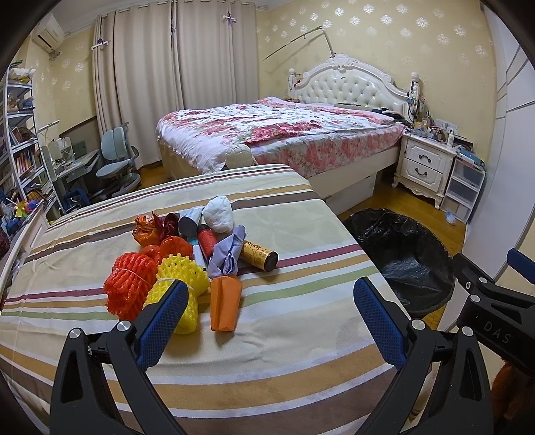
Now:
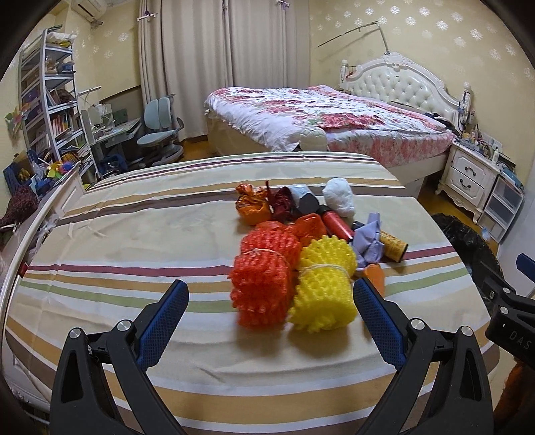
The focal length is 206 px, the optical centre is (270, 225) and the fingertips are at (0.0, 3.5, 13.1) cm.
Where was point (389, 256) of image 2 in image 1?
[256, 266]
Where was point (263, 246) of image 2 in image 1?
[121, 266]
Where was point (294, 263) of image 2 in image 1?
[149, 278]
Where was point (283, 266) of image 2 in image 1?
[135, 281]
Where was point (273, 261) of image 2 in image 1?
[125, 278]
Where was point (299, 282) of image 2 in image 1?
[148, 293]
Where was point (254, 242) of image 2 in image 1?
[117, 263]
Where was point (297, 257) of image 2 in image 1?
[153, 274]
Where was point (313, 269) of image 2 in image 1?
[156, 283]
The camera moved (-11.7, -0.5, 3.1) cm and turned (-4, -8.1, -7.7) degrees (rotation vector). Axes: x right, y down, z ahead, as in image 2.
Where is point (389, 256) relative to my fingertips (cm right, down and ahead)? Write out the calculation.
In image 1: (256, 266)
Lens distortion: too large to triangulate
Depth by eye ≈ 19.3 cm
Right of the camera ≈ 12.8 cm
Down from the camera ≈ 3.4 cm
From the fingertips = (right, down, depth) - fingertips = (12.8, 3.4, 19.3) - (0.0, 3.5, 13.1) = (12.8, -0.1, 6.2) cm
If I closed now, would that point be between the fingertips? no
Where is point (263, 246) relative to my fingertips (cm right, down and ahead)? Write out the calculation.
In image 1: (121, 266)
Lens distortion: too large to triangulate
Depth by eye ≈ 14.7 cm
Right of the camera = (x - centre x) · depth / focal length = (263 - 270) · 14.7 / 206 = -0.5 cm
Down from the camera = (y - centre y) · depth / focal length = (246 - 225) · 14.7 / 206 = 1.5 cm
From the fingertips = (right, down, depth) - fingertips = (-0.5, 1.5, 14.7) - (0.0, 3.5, 13.1) = (-0.5, -2.0, 1.6) cm
If I closed now, would that point be between the fingertips? no
